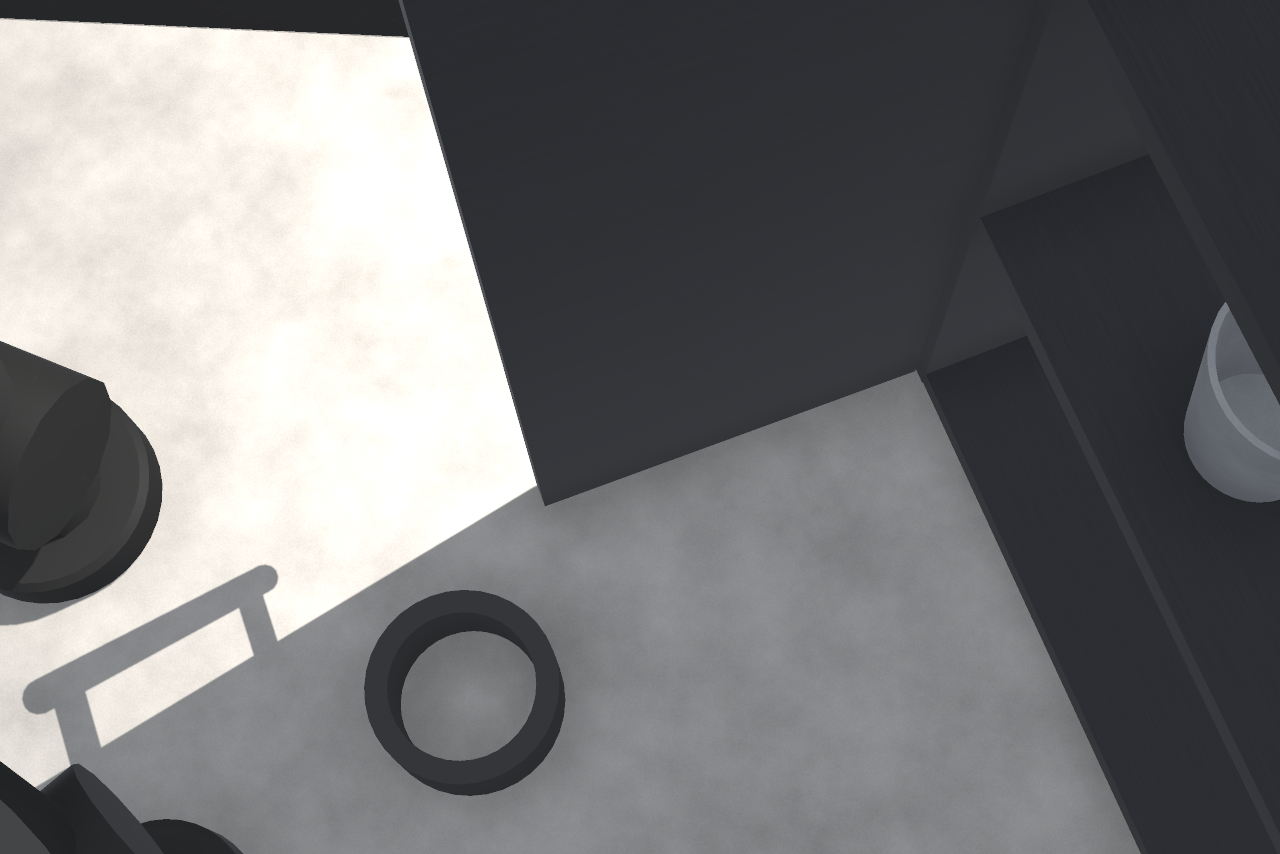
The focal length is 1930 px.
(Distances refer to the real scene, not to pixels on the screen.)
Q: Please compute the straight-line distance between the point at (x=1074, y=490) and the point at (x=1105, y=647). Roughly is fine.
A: 9 cm
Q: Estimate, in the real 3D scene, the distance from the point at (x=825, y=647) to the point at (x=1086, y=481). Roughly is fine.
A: 17 cm
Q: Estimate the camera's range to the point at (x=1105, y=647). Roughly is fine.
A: 101 cm
